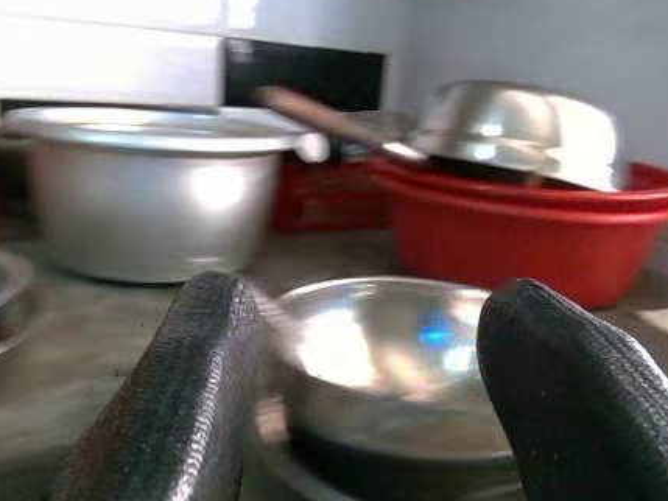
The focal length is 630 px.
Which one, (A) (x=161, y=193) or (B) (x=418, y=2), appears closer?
(A) (x=161, y=193)

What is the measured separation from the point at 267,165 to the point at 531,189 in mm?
207

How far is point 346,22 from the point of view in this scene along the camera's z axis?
919mm

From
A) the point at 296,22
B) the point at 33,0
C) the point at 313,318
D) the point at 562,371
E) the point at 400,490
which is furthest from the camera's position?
the point at 296,22

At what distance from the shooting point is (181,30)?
0.81 m

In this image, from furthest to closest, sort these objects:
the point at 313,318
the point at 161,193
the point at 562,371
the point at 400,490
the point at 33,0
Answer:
1. the point at 33,0
2. the point at 161,193
3. the point at 313,318
4. the point at 400,490
5. the point at 562,371

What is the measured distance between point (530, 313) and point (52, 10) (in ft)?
2.64

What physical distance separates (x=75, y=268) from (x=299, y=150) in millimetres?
225

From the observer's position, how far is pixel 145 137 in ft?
1.41

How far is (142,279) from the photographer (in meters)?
0.49

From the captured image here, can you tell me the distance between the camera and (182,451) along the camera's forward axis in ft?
0.19

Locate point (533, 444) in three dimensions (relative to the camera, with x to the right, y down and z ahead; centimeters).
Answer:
(2.6, 2.5, 8.3)

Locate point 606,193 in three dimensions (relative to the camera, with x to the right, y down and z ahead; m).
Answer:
(0.201, -0.042, 0.470)

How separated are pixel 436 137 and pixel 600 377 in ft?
1.54

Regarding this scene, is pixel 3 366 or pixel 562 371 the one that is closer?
pixel 562 371

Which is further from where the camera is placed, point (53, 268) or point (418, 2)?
point (418, 2)

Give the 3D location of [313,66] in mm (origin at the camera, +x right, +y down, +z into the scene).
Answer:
(-29, -267, 913)

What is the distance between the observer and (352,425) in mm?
242

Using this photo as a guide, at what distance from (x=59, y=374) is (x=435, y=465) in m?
0.22

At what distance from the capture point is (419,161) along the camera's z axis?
504mm

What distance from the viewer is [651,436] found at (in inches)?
2.46

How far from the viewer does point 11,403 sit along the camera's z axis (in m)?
0.32

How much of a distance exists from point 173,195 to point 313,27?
0.53 m
